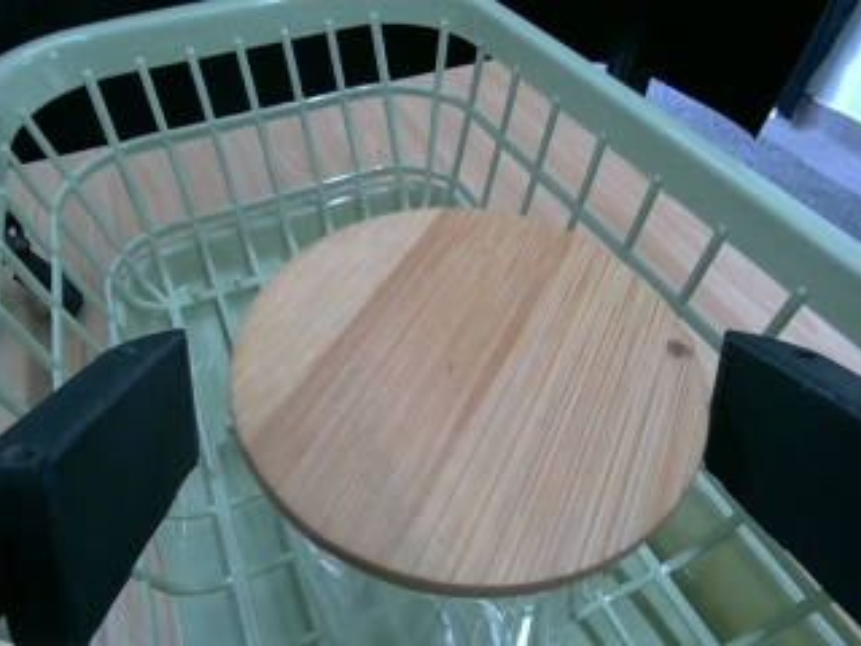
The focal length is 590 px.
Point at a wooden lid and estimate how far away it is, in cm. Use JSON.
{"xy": [472, 394], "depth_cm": 8.1}
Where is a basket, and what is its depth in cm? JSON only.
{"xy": [248, 160], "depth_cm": 45.7}
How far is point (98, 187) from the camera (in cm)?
44.6
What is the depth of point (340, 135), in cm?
47.4
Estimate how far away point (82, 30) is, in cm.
26.1
